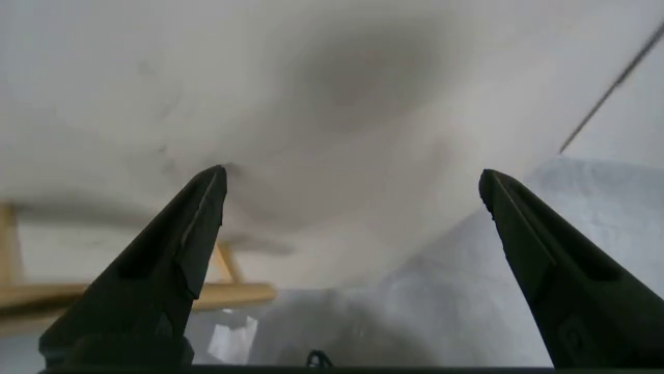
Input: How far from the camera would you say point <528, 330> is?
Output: 61.0 cm
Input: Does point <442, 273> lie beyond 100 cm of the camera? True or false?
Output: false
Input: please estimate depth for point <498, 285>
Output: 64.8 cm
